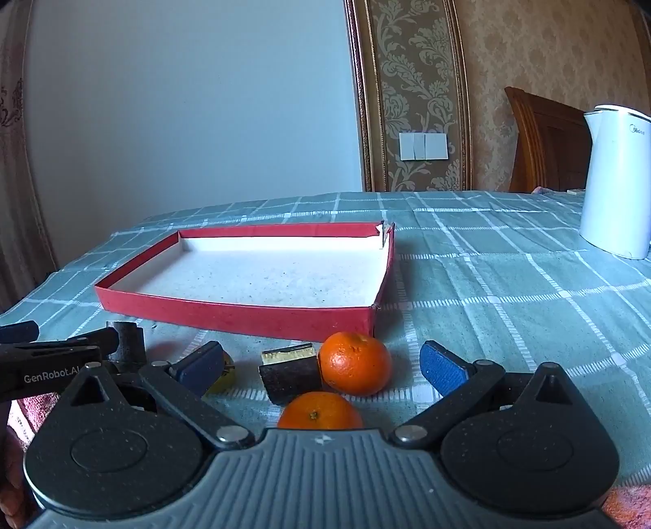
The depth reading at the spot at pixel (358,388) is 6.5 inches.
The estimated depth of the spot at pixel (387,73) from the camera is 30.3 inches.
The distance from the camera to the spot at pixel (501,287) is 10.7 inches.
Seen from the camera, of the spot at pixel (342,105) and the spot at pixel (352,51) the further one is the spot at pixel (342,105).
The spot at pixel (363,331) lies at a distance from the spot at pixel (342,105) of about 32.6 inches.
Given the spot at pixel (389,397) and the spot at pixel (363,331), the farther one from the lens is the spot at pixel (363,331).
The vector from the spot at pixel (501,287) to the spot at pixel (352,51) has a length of 31.6 inches.
